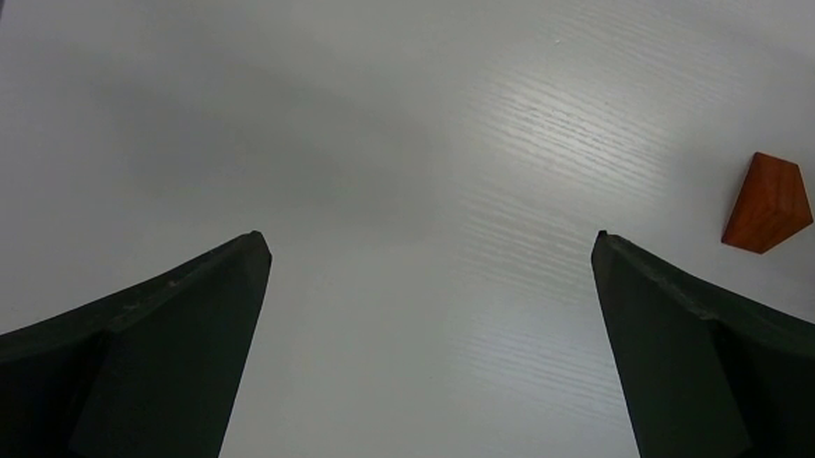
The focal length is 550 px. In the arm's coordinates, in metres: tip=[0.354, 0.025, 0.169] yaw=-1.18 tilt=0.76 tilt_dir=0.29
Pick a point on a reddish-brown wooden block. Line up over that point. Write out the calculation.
Reddish-brown wooden block: at (772, 211)
Where the gripper would land: (413, 176)
Error right in the image ~ 0.198 m
Error up in the image ~ -0.021 m
Image right, in the arm's axes = (cos(yaw), sin(yaw)) = (cos(-1.18), sin(-1.18)) = (0.381, -0.925)
Image up, in the arm's axes = (-sin(yaw), cos(yaw)) = (0.925, 0.381)
Move = error right * image right + error up * image up = 0.198 * (0.381, -0.925) + (-0.021) * (0.925, 0.381) = (0.056, -0.191) m
New position = tip + move = (0.354, 0.025) + (0.056, -0.191) = (0.410, -0.166) m
Distance to move = sqrt(0.056**2 + (-0.191)**2) = 0.199 m
Lined up to begin with (within 0.02 m)? 0.199 >= 0.02, so no
